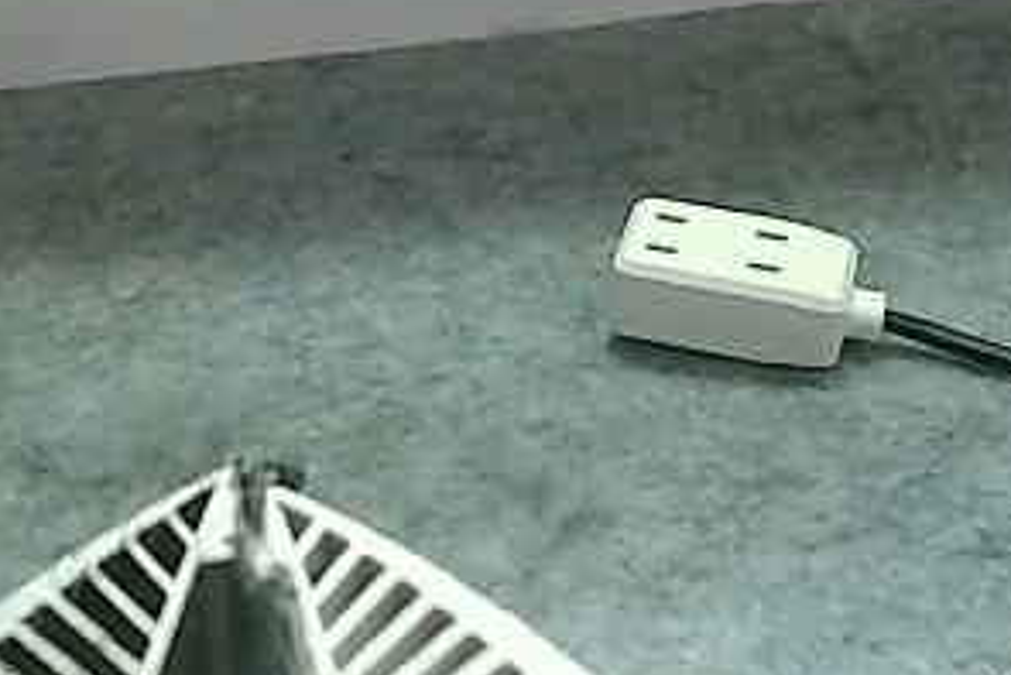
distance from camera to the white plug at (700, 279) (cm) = 32
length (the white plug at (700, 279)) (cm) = 6
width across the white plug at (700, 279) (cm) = 3
